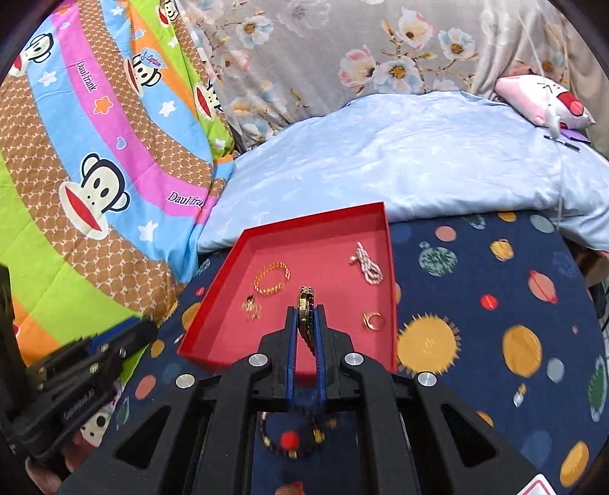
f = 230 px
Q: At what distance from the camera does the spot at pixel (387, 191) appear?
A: 35.8 cm
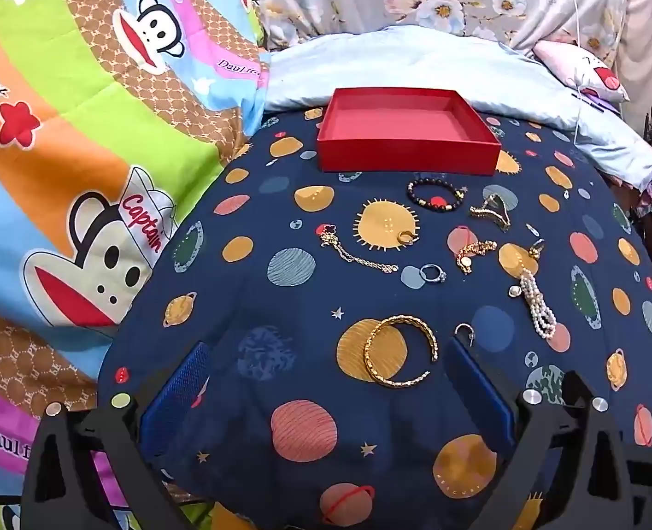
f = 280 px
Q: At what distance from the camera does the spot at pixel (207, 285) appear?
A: 26.7 cm
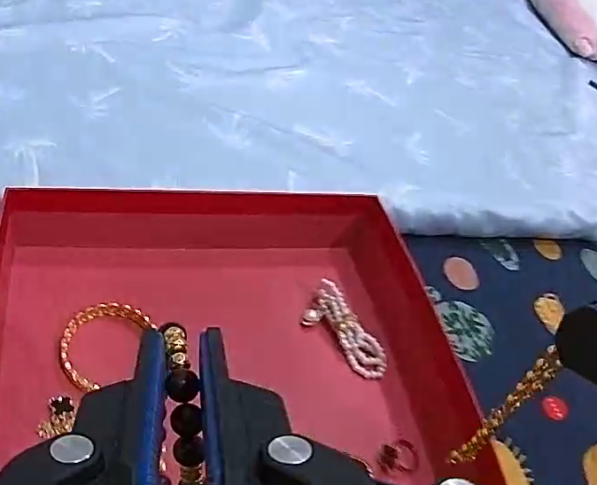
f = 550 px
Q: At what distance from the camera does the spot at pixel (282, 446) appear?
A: 8.1 cm
